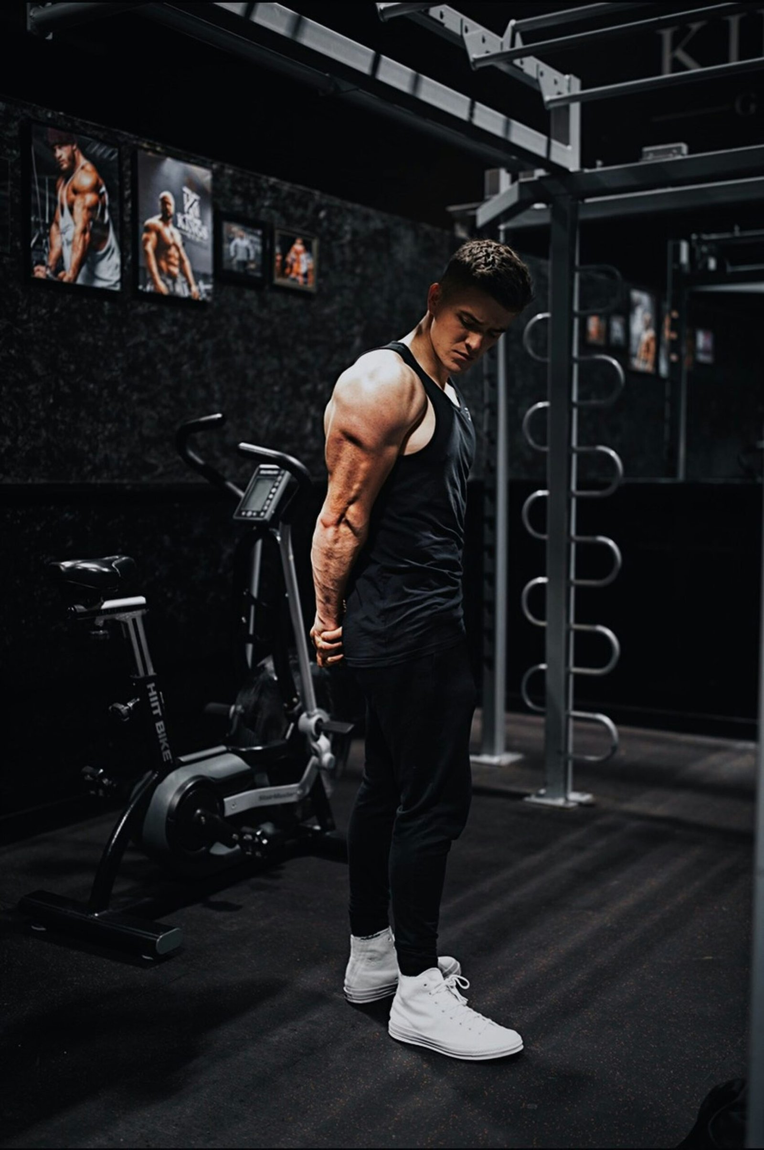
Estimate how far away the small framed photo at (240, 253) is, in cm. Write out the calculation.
Endpoints: (242, 218), (242, 282)
True size ~ 24.3 cm
Apparent size = 282 - 218 = 64 px
Focal length ~ 1150 px
Depth = focal length * true size / apparent size = 1150 * 24.3 / 64 = 436.6 cm
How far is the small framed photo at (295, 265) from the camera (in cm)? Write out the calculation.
Endpoints: (295, 234), (295, 290)
True size ~ 22.7 cm
Apparent size = 290 - 234 = 56 px
Depth = focal length * true size / apparent size = 1150 * 22.7 / 56 = 466.2 cm
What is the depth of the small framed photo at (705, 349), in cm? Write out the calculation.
Endpoints: (704, 329), (704, 364)
True size ~ 25.4 cm
Apparent size = 364 - 329 = 35 px
Depth = focal length * true size / apparent size = 1150 * 25.4 / 35 = 834.6 cm
